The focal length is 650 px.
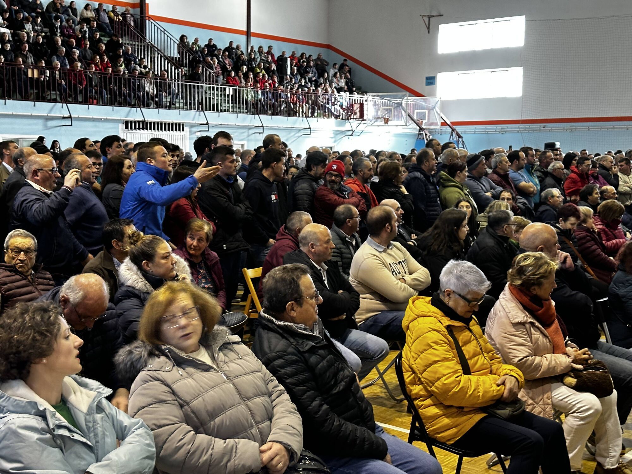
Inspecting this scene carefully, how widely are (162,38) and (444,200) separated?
48.5ft

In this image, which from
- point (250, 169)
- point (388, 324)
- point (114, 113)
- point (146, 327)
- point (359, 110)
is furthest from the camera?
point (359, 110)

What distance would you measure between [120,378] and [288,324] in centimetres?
72

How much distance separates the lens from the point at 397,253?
468cm

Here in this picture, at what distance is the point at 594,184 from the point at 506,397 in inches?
205

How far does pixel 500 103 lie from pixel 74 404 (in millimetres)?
21952

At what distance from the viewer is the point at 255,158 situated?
7688mm

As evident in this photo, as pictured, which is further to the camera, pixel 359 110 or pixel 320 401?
pixel 359 110

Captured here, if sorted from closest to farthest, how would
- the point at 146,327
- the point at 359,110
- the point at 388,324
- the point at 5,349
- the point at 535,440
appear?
the point at 5,349, the point at 146,327, the point at 535,440, the point at 388,324, the point at 359,110

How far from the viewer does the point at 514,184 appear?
8594 mm

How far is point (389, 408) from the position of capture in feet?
14.7

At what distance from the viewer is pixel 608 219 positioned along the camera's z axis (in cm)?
632

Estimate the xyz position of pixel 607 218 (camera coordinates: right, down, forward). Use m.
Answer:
(2.83, -0.18, 6.32)

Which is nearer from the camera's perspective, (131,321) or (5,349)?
(5,349)

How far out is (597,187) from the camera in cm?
728

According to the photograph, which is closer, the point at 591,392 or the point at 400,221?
the point at 591,392

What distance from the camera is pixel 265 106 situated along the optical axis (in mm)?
17891

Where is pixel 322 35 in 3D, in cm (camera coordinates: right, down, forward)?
(25, -801, 2584)

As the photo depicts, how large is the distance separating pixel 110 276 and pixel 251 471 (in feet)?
5.84

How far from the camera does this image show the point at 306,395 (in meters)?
2.69

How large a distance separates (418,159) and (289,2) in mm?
18850

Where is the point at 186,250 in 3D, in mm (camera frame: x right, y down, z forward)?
(-849, 86, 4273)

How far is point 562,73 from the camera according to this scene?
20766mm
